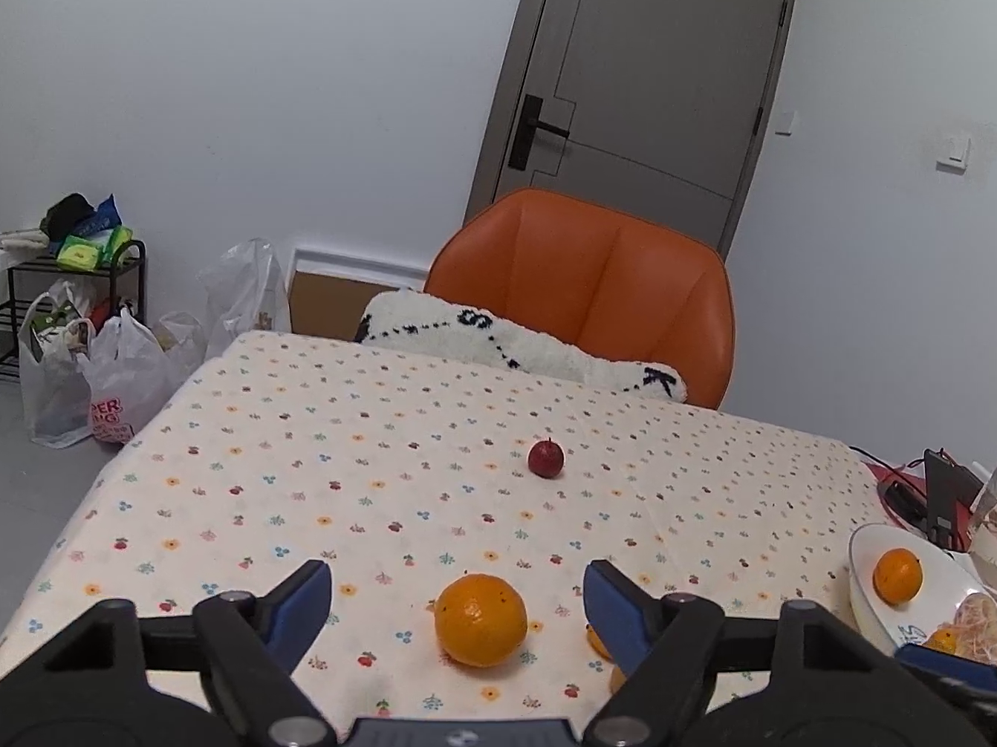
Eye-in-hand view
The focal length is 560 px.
Question: Suppose two copies of the white plate near (917, 611) slid sideways at the same speed in opposite directions. Which way, left or right, is the one that exits the photo last going?
Answer: left

Question: Suppose you list the objects from nearest to farthest relative to the camera. Is the red fruit near (546, 457) listed later than the large orange near (480, 618)?
Answer: yes

